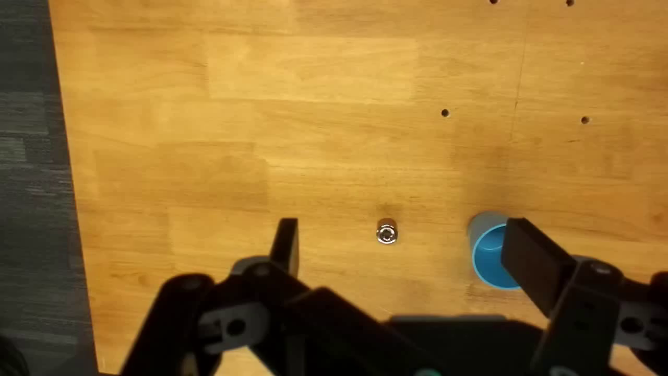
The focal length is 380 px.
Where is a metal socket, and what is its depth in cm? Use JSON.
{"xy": [386, 233], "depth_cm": 47.7}
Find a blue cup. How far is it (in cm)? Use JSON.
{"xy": [486, 231], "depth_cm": 40.9}
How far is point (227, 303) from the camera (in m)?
0.109
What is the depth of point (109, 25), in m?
0.499
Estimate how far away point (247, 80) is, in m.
0.487
